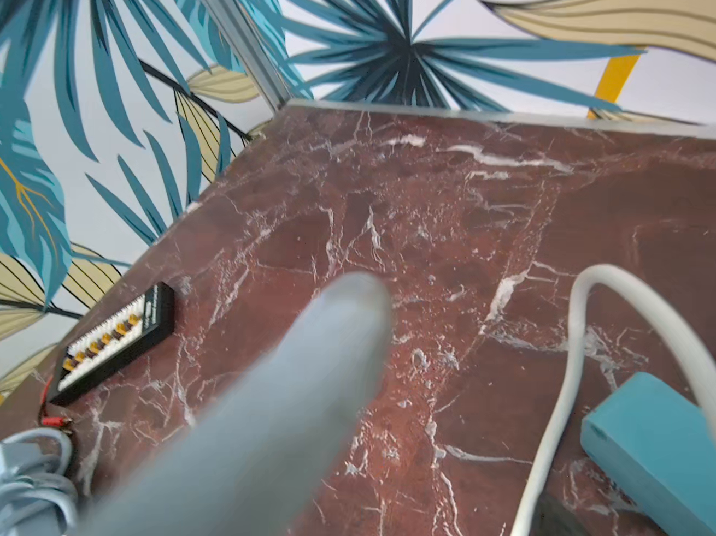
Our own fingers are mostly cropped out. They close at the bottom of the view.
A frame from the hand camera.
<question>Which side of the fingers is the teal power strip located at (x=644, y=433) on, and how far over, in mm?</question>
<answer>100 to the right</answer>
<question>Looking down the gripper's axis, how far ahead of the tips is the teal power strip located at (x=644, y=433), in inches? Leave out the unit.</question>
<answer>1.7</answer>
